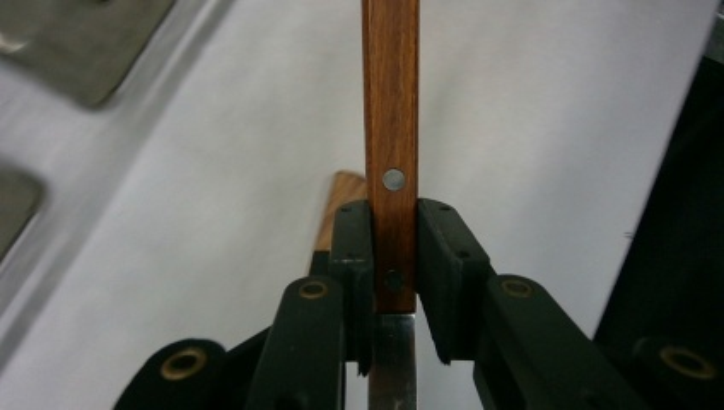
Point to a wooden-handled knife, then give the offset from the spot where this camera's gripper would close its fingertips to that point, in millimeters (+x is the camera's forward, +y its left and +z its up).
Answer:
[390, 128], offset (-29, 3, 25)

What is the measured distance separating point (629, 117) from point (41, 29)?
280 mm

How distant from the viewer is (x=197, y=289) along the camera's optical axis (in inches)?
6.15

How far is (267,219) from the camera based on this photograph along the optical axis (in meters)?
0.16

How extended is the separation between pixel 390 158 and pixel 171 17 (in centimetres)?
15.5

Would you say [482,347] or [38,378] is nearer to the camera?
[482,347]

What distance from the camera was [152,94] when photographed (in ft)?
0.56

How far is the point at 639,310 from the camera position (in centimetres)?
18.6

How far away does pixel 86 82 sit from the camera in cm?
16.6

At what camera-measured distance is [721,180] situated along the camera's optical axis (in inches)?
7.90

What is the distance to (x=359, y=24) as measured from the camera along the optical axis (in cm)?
18.0

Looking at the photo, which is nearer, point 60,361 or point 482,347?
point 482,347

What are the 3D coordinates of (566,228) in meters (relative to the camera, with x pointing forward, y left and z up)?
(0.167, -0.092, -0.010)

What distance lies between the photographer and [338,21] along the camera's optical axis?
0.18m

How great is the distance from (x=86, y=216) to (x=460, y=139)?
16.9 cm

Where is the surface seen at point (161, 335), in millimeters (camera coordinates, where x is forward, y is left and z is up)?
(152, 83, -54)

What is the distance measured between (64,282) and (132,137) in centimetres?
6.8

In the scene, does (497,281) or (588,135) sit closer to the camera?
(497,281)
